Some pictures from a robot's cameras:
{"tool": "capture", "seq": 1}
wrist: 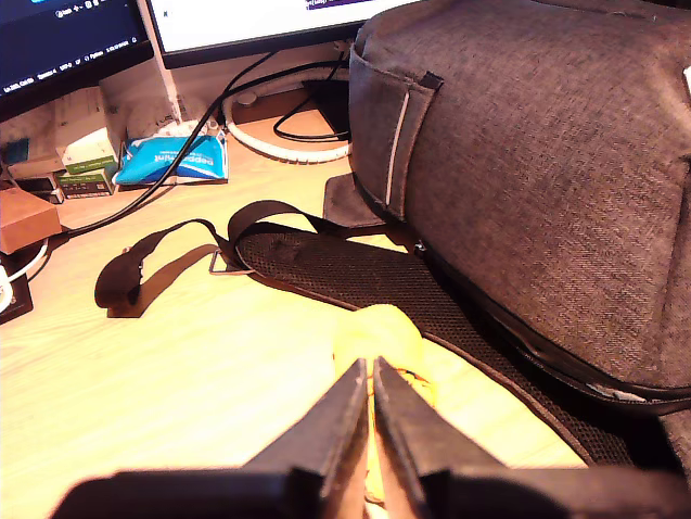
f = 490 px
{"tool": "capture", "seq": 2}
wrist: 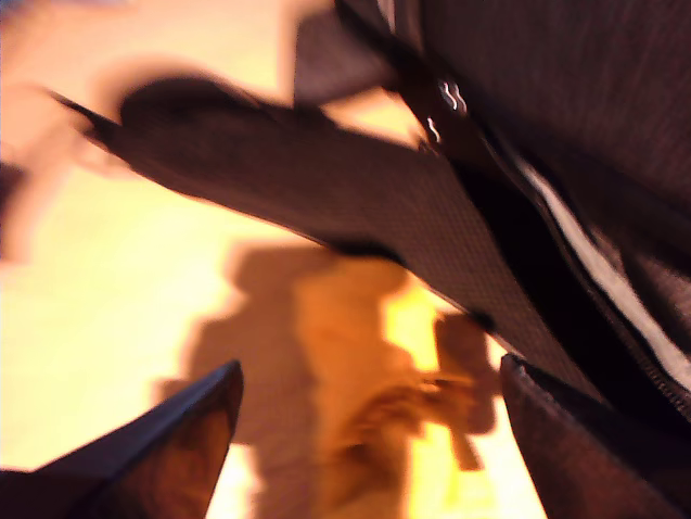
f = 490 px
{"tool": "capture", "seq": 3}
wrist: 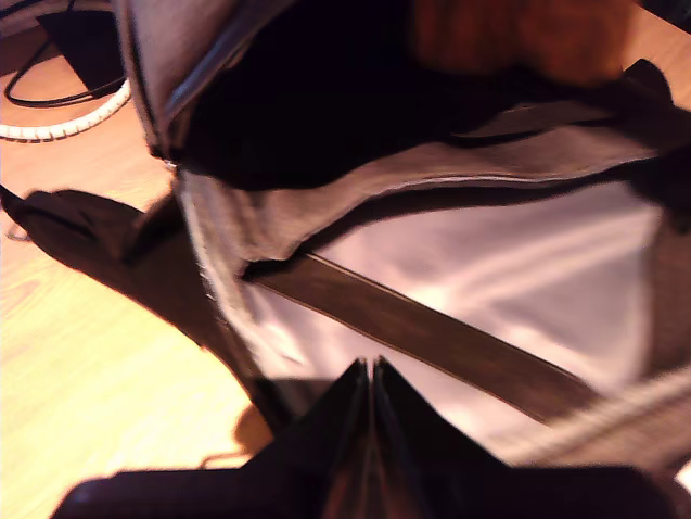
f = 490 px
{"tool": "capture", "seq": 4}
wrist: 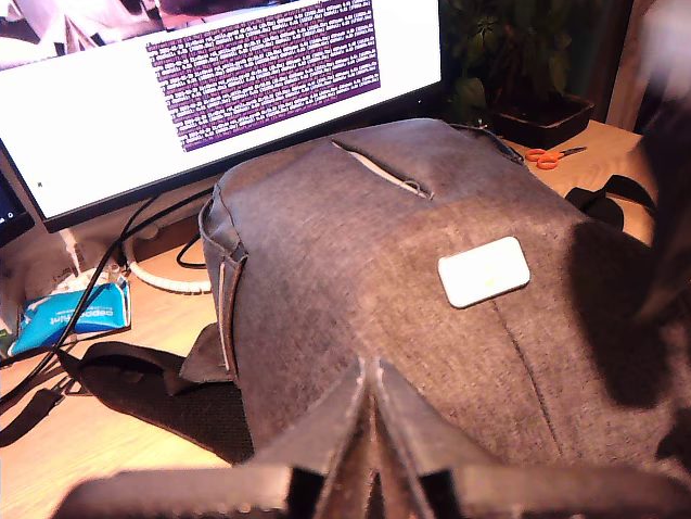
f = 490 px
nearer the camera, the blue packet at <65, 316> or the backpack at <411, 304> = backpack
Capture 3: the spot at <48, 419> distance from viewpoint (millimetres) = 337
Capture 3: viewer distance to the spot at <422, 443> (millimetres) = 85
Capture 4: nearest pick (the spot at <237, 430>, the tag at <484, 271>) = tag at <484, 271>
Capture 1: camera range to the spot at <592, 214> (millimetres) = 271
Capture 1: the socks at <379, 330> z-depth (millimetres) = 350
